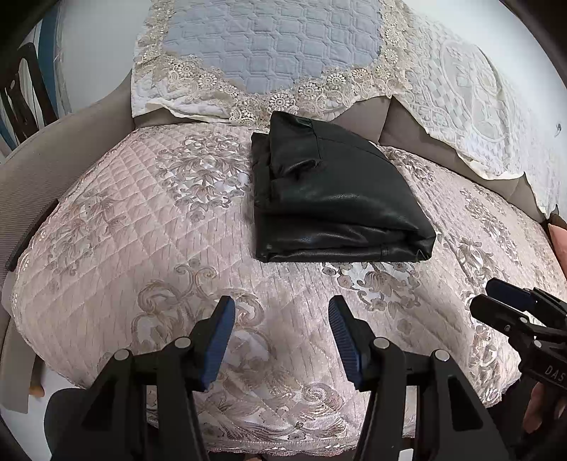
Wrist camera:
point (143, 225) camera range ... 0.212 m
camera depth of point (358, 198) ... 0.186 m
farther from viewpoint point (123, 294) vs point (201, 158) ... Point (201, 158)
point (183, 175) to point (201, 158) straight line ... 0.061 m
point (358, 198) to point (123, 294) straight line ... 0.231 m
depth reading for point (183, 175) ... 0.284 m
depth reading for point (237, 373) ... 0.136 m
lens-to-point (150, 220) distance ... 0.219 m
